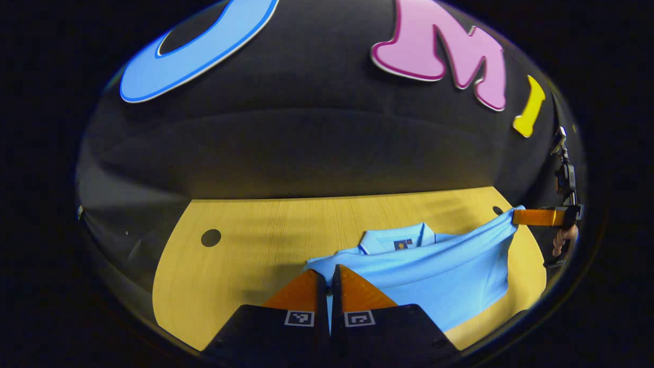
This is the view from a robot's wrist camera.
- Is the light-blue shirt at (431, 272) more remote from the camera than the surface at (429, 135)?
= No.
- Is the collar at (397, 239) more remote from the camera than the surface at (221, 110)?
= Yes.
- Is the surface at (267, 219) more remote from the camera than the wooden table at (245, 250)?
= Yes.
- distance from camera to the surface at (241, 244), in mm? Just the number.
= 297
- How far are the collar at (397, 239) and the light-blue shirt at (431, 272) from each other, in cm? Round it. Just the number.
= 12
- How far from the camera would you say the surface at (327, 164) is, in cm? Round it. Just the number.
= 30
